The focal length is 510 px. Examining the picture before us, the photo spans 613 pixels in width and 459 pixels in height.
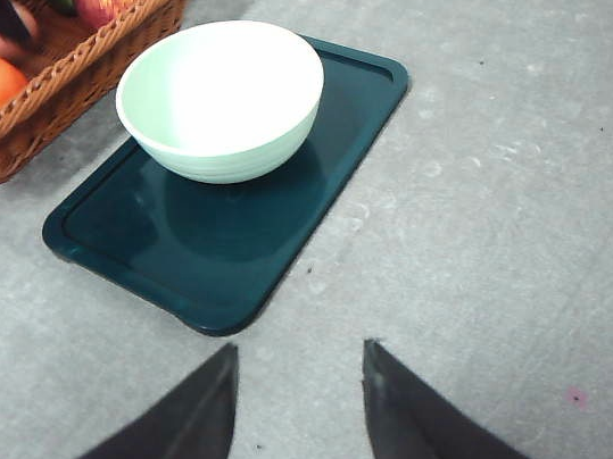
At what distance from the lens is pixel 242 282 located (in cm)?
31.2

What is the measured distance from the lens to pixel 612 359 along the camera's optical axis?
0.278 m

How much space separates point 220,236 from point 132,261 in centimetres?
5.7

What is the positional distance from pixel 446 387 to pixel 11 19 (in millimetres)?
378

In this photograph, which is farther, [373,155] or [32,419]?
[373,155]

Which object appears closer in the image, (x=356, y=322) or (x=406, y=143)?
(x=356, y=322)

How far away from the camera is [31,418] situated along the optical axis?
274 mm

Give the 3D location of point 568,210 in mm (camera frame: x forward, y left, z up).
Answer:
(337, -169, 12)

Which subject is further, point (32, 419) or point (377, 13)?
point (377, 13)

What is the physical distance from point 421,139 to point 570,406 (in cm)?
20.2

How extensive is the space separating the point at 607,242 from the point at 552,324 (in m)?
0.072

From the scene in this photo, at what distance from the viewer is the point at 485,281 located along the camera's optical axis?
30.9cm

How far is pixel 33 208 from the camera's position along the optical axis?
0.363 m

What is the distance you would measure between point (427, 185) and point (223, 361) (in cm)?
27.0

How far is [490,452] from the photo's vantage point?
7.6 centimetres

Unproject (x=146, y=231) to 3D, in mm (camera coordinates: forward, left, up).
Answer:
(341, 107, -1)

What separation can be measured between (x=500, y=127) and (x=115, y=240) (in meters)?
0.285

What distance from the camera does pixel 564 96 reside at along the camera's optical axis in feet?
1.314

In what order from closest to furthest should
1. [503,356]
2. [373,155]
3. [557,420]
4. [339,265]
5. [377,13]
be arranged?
[557,420]
[503,356]
[339,265]
[373,155]
[377,13]

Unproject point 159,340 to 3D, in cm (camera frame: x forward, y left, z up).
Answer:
(29.7, 8.5, -6.4)

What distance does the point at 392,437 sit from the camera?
0.311ft

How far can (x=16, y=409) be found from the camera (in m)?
0.278

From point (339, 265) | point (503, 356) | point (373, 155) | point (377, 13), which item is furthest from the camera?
point (377, 13)
